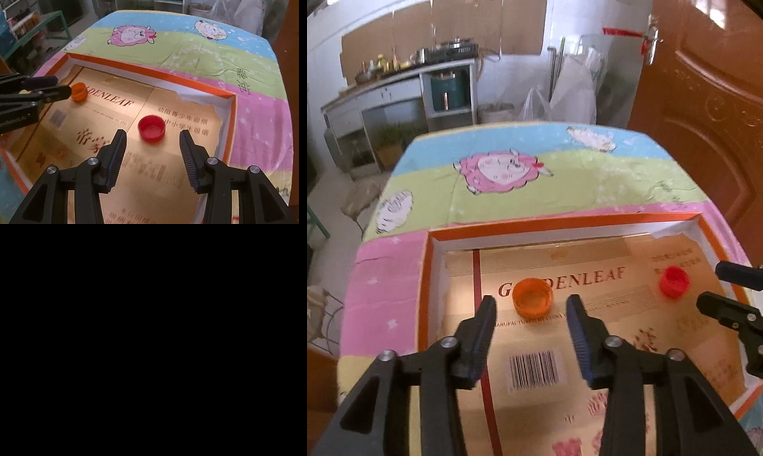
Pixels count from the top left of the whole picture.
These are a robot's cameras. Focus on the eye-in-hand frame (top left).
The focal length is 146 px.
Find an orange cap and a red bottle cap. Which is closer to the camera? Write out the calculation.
Orange cap: at (80, 91), depth ≈ 21.0 cm
Red bottle cap: at (151, 128), depth ≈ 16.7 cm
Comparison: 16.7 < 21.0
Answer: red bottle cap
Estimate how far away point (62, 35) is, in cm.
179.6
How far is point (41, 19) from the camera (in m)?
1.04
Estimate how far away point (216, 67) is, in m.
0.24
